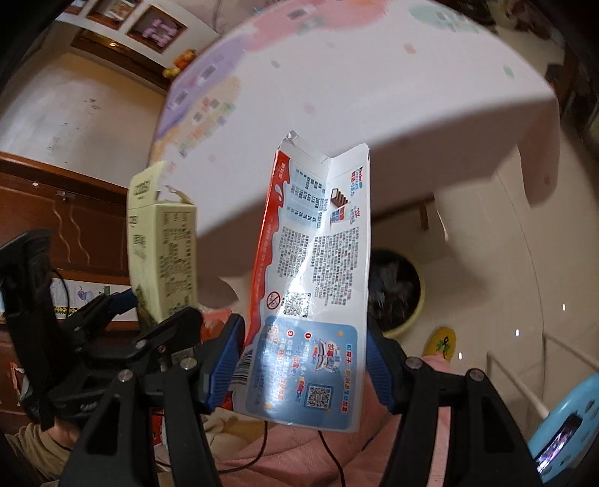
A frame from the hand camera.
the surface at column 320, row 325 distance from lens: 4.4 in
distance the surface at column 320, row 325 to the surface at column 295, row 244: 1.9 in
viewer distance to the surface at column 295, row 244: 5.3 in
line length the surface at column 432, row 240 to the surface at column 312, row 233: 28.5 in
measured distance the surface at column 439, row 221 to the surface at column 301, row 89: 26.9 in
